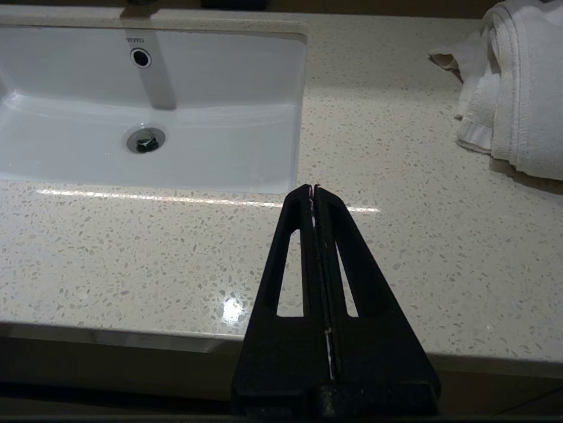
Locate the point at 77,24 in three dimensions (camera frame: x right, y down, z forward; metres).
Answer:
(-0.281, -0.256, 0.518)

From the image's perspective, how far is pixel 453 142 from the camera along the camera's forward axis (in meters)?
0.330

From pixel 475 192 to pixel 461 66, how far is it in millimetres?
155

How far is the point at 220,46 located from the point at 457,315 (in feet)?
1.489

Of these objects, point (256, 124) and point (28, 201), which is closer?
point (28, 201)

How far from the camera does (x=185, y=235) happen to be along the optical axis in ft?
0.913

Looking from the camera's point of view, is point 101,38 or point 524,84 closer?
point 524,84

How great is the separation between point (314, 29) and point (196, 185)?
24.9 centimetres

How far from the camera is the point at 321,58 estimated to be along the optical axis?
0.430m

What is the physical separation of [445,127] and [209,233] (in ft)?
0.764

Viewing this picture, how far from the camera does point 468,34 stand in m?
0.448

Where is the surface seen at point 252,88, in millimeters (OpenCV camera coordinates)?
(-43, -181, 559)

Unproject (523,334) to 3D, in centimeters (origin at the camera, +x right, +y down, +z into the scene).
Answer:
(14.5, 7.4, 22.3)

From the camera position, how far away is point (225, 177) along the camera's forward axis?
499mm

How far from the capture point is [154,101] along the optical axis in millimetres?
596

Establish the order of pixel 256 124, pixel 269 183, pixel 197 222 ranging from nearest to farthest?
pixel 197 222, pixel 269 183, pixel 256 124

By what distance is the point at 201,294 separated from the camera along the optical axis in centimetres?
24.4

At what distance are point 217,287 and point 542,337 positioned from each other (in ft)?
0.658

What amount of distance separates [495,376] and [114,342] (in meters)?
0.242

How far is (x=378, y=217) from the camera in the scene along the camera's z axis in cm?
28.2

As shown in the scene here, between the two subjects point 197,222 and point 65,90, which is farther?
point 65,90

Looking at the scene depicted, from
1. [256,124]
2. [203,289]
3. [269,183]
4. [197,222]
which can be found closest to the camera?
[203,289]

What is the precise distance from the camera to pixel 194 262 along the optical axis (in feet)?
0.854
